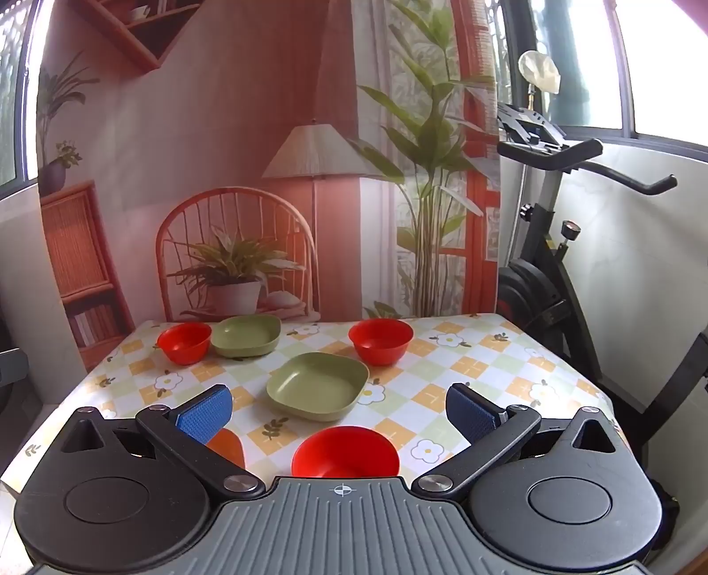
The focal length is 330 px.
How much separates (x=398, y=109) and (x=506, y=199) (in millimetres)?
687

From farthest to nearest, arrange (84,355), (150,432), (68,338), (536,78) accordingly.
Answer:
(68,338) → (536,78) → (84,355) → (150,432)

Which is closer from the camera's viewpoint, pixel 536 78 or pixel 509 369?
pixel 509 369

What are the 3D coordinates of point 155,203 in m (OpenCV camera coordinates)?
(-0.446, -0.259, 0.692)

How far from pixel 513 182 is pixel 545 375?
0.922 meters

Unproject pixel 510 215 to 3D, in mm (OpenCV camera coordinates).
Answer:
(692, -377, 1160)

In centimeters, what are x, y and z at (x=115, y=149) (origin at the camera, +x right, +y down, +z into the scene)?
(-54.6, -39.3, 60.5)

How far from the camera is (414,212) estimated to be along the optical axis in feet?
2.659

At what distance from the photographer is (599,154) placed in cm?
39.0

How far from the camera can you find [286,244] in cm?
81.1

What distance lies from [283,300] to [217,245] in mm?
230

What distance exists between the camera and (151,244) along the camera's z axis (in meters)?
0.741

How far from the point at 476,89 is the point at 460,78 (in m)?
0.052

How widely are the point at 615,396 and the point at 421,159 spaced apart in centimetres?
78.0

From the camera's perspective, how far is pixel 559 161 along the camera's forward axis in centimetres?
46.9

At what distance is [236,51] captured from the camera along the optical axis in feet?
1.864

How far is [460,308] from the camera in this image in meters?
0.915

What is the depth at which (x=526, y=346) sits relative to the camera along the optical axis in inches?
24.43

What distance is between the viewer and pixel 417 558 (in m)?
0.038

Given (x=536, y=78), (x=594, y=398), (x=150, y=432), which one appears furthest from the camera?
(x=536, y=78)

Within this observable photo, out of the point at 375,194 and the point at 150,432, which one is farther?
the point at 375,194

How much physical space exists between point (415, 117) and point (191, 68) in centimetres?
56.1

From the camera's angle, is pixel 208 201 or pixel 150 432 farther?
pixel 208 201
